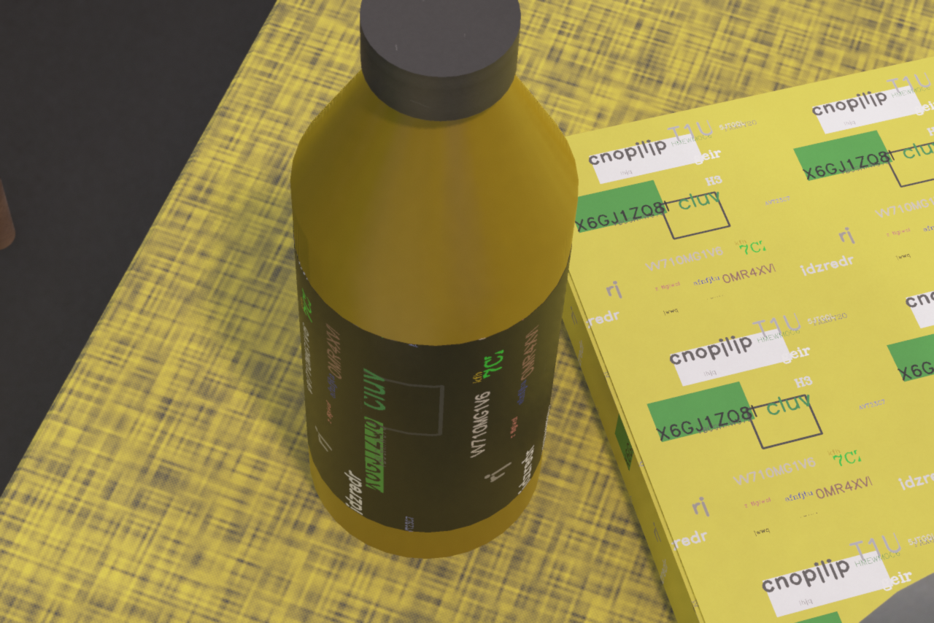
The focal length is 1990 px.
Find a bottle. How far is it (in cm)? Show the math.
Position in the image: (431, 279)
Edges: (296, 279), (567, 279)
Span in pixels = 567 − 296 = 271 px
Real span ≈ 5.8 cm
Distance = focal length × real span / span in pixels = 1990 × 5.8 / 271 = 42.6 cm
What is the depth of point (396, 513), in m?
0.48
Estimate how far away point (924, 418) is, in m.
0.50
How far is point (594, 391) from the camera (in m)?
0.52
